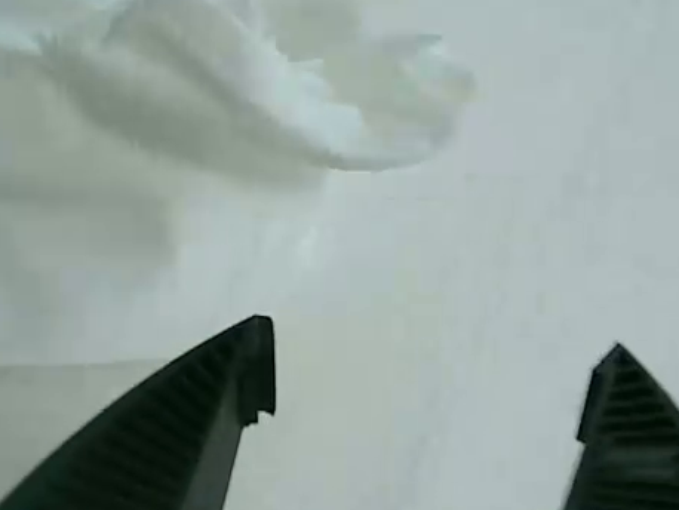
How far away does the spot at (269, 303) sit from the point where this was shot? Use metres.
0.22 metres or so.
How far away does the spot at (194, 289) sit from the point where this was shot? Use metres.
0.22 metres or so.
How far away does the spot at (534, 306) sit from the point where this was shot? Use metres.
0.23 metres or so.
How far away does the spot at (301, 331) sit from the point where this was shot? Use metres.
0.23 metres or so.
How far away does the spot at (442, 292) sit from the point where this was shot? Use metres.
0.23 metres or so.
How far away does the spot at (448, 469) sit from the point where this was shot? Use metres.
0.24 metres or so.
